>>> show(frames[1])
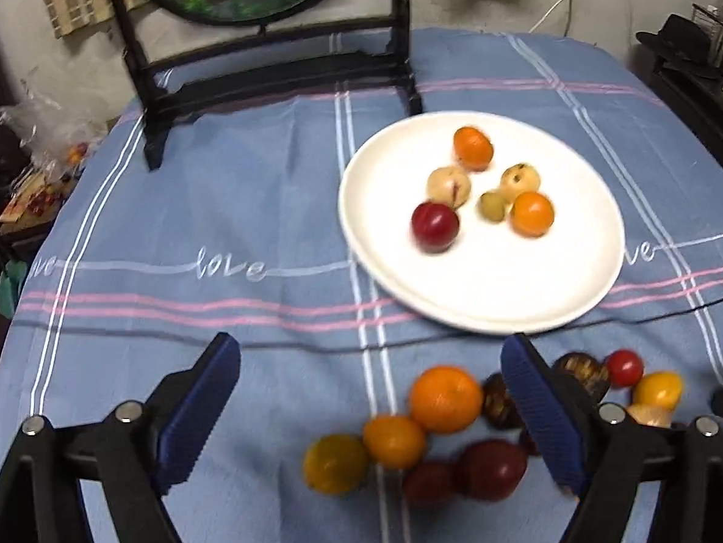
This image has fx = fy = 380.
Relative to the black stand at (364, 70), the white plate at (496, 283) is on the right in the image.
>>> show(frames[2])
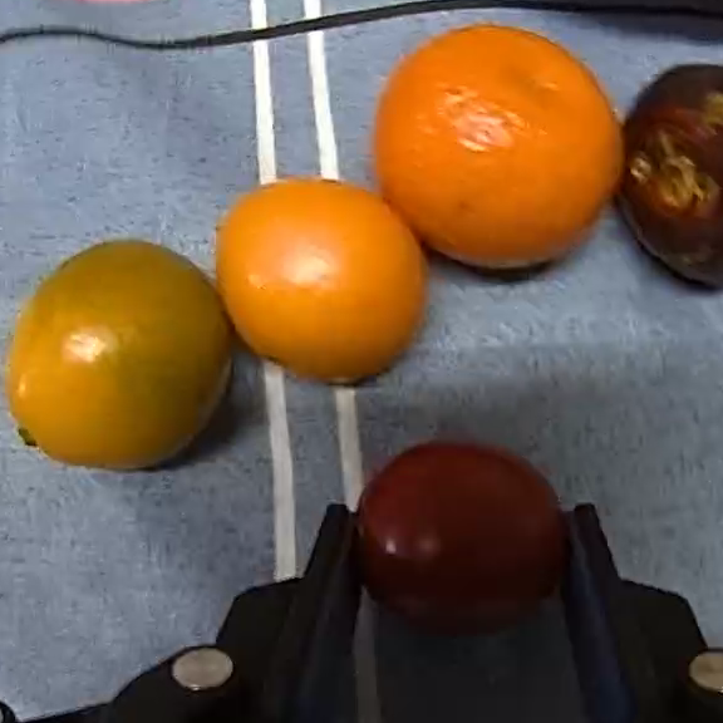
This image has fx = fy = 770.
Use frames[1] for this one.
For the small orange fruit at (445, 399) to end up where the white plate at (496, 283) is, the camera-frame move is 56 millimeters right, 57 millimeters up and 82 millimeters forward.
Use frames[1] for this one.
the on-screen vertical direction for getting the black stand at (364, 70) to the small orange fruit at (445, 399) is down
